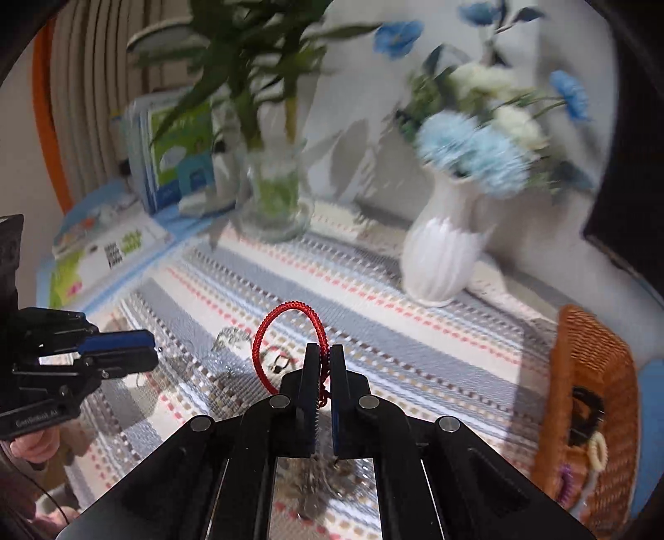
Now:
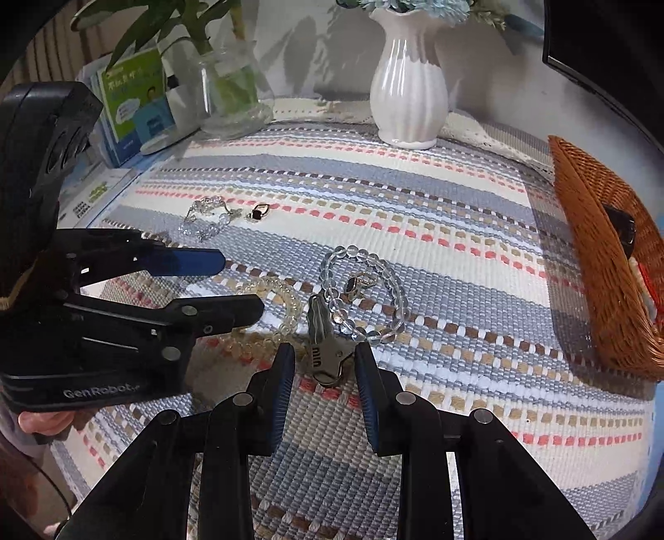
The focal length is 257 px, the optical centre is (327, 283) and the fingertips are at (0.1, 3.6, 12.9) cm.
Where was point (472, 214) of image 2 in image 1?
[456, 398]
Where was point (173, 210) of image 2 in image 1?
[203, 322]
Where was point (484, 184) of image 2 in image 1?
[482, 357]
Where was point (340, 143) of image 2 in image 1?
[364, 287]
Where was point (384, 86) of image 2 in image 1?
[418, 248]
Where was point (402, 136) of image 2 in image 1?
[423, 295]
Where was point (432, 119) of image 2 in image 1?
[455, 284]
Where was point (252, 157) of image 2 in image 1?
[282, 280]
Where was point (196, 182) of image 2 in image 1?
[226, 292]
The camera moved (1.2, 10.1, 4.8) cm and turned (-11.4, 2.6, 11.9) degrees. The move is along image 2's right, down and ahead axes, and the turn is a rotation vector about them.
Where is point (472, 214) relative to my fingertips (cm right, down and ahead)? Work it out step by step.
Match in image 1: (456, 398)
Lens distortion: too large to triangulate
Estimated depth ≈ 18.8 cm
Right of the camera ≈ 12.4 cm
Down from the camera ≈ -5.9 cm
From the fingertips = (right, down, depth) − fingertips = (12.4, -5.9, 18.8) − (0.1, 3.6, 12.9) = (12.3, -9.5, 5.9) cm
If I closed now, would that point be between the fingertips? no
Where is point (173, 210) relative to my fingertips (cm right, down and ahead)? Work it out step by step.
Match in image 1: (203, 322)
Lens distortion: too large to triangulate
Estimated depth ≈ 23.2 cm
Right of the camera ≈ -16.6 cm
Down from the camera ≈ -7.8 cm
From the fingertips = (right, down, depth) − fingertips = (-16.6, -7.8, 23.2) − (0.1, 3.6, 12.9) = (-16.7, -11.4, 10.3) cm
If I closed now, would that point be between the fingertips? no
